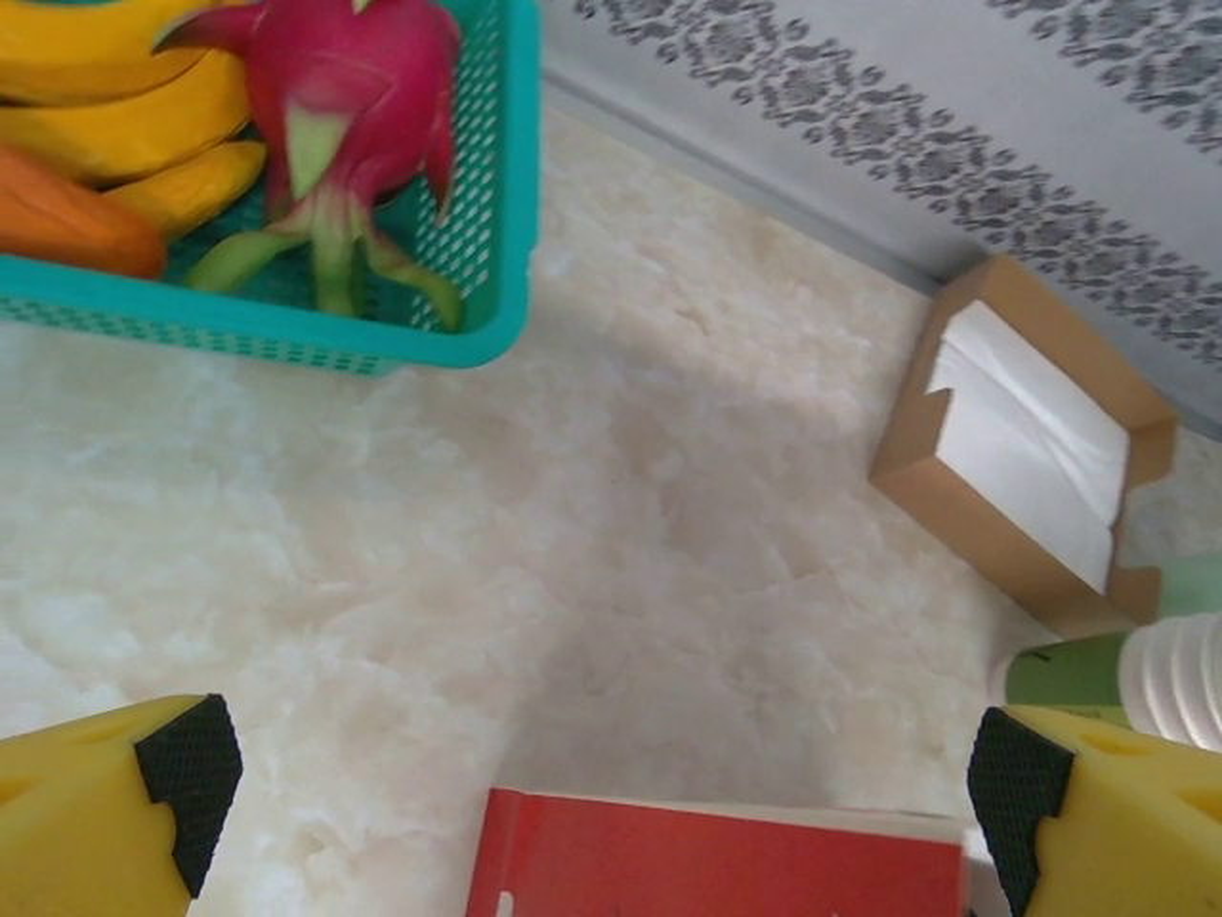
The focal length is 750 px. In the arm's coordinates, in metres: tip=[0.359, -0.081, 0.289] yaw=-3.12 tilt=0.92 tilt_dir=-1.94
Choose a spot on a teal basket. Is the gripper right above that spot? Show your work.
Teal basket: at (482, 247)
Spot straight below the gripper: (315, 747)
Error right in the image: about 0.029 m
Error up in the image: about 0.206 m
Image right, in the arm's axes = (cos(yaw), sin(yaw)) = (cos(-3.12), sin(-3.12)) = (-1.000, -0.022)
Image up, in the arm's axes = (-sin(yaw), cos(yaw)) = (0.022, -1.000)
Move = error right * image right + error up * image up = 0.029 * (-1.000, -0.022) + 0.206 * (0.022, -1.000) = (-0.024, -0.207) m
Goal = tip + move = (0.359, -0.081) + (-0.024, -0.207) = (0.335, -0.288) m
Distance to move = sqrt((-0.024)^2 + (-0.207)^2) = 0.208 m
Lined up (within 0.02 m)? 0.208 >= 0.02, so no
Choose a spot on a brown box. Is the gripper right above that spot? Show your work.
Brown box: at (905, 472)
Spot straight below the gripper: (315, 747)
Error right in the image: about 0.332 m
Error up in the image: about 0.170 m
Image right, in the arm's axes = (cos(yaw), sin(yaw)) = (cos(-3.12), sin(-3.12)) = (-1.000, -0.022)
Image up, in the arm's axes = (-sin(yaw), cos(yaw)) = (0.022, -1.000)
Move = error right * image right + error up * image up = 0.332 * (-1.000, -0.022) + 0.170 * (0.022, -1.000) = (-0.328, -0.177) m
Goal = tip + move = (0.359, -0.081) + (-0.328, -0.177) = (0.031, -0.258) m
Distance to move = sqrt((-0.328)^2 + (-0.177)^2) = 0.373 m
Lined up (within 0.02 m)? 0.373 >= 0.02, so no
